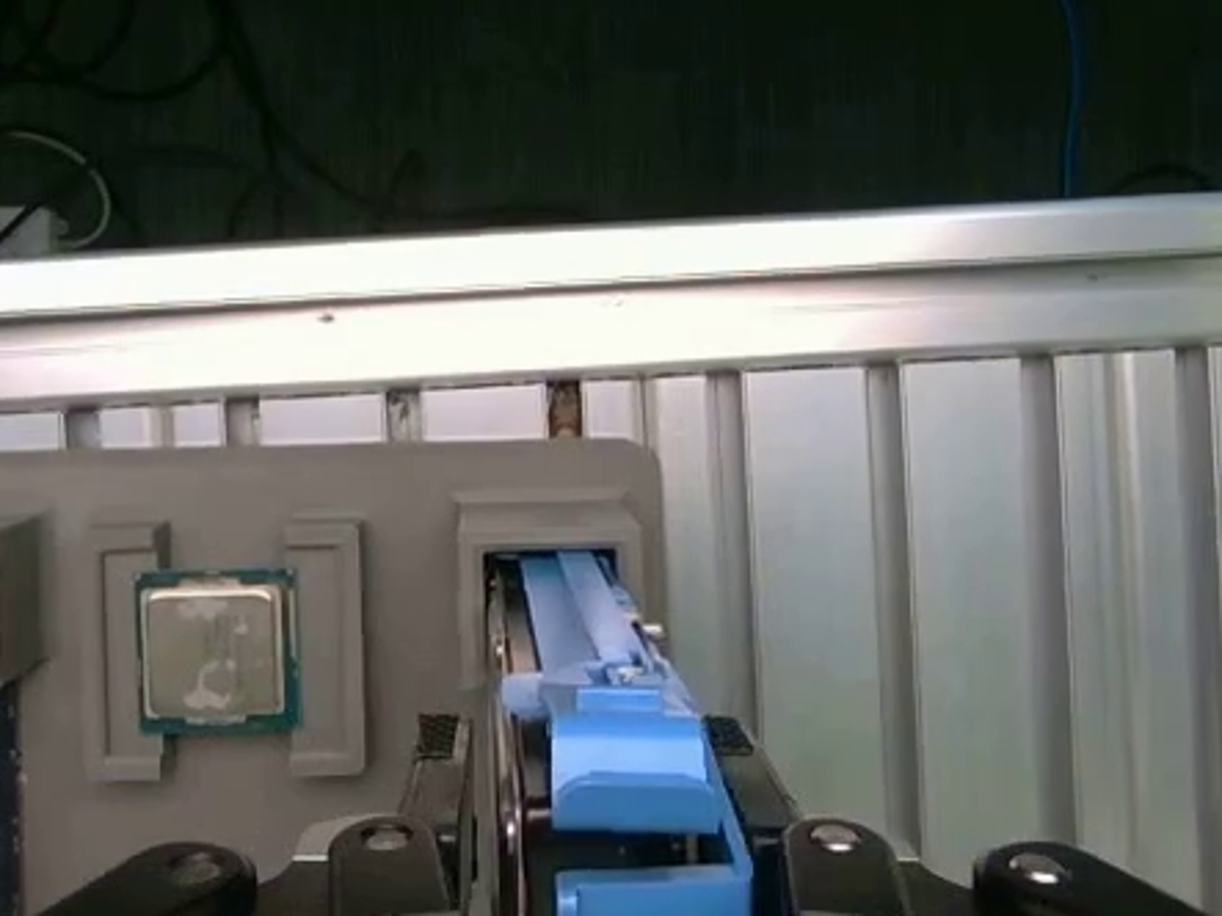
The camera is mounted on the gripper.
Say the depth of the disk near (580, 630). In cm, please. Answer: 17.3 cm
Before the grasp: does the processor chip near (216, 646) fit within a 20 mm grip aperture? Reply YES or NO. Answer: NO
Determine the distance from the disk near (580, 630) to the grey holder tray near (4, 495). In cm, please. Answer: 16.1 cm
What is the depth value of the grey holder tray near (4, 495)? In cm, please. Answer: 26.2 cm
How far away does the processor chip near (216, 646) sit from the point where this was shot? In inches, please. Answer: 9.9 in
